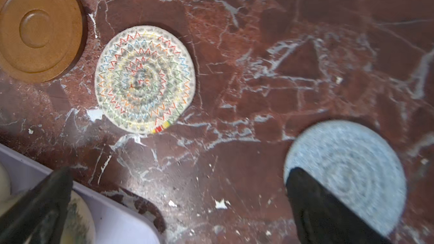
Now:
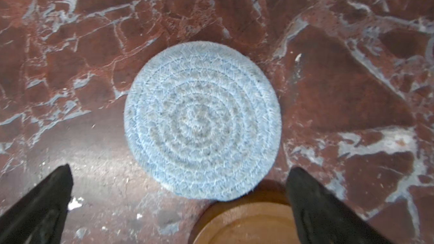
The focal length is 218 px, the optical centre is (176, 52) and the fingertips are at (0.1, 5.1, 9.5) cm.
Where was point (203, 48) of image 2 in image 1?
[364, 131]
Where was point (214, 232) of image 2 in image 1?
out of view
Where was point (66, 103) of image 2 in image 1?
[244, 128]
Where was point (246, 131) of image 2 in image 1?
[376, 200]
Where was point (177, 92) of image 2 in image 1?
[334, 153]
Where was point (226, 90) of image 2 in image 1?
[369, 165]
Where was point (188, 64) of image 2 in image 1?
[348, 137]
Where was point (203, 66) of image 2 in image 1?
[358, 143]
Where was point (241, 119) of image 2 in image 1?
[375, 190]
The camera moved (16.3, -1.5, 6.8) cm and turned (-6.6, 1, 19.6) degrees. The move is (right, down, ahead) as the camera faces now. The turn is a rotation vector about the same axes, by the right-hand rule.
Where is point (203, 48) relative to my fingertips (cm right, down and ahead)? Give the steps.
In image 1: (364, 131)
Lens distortion: small
Corrected for the turn = (364, 131) rotated by (6.6, -1, -19.6) degrees = (365, 39)
Shift in x = 365 − 203 = 162 px
Pixels from centre = 365 − 176 = 189 px
Depth = (focal length × move right − pixels from centre × move ahead) ÷ shift = (218 × 16.3 − 189 × 6.8) ÷ 162 = (3553.4 − 1285.2) ÷ 162 = 2268.2 ÷ 162 = 14.0 cm
Right of the camera = (x − centre x) × depth ÷ focal length = (203 − 176) × 14.0 ÷ 218 = 1.7 cm
Down from the camera = (y − centre y) × depth ÷ focal length = (48 − 52) × 14.0 ÷ 218 = -0.3 cm
Offset = (right, down, depth) − fingertips = (1.7, -0.3, 14.0) − (0.1, 5.1, 9.5) = (1.6, -5.4, 4.5) cm
Between the fingers? no
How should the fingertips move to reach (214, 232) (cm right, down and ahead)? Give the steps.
In image 1: out of view, so can't triangulate
Estimated depth ≈ 15.3 cm
Right of the camera ≈ 2.7 cm
Down from the camera ≈ 11.8 cm
Offset = (right, down, depth) − fingertips = (2.7, 11.8, 15.3) − (0.1, 5.1, 9.5) = (2.6, 6.7, 5.8) cm
Between the fingers? no
